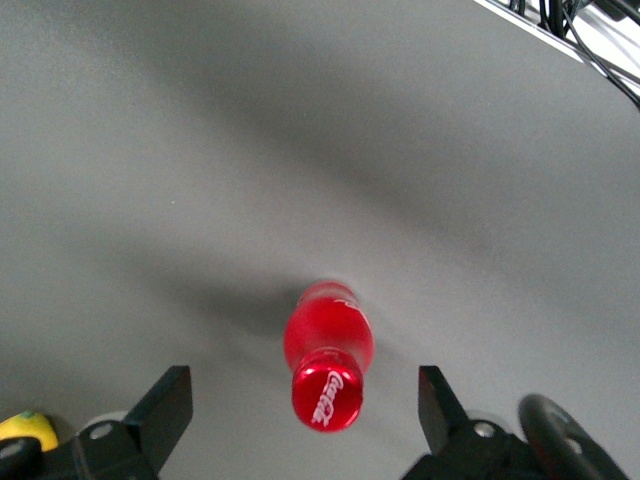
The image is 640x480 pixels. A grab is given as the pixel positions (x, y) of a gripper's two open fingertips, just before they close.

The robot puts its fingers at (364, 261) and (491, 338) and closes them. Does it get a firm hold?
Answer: No

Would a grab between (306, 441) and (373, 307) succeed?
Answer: Yes

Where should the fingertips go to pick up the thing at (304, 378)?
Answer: [[269, 373], [383, 367]]

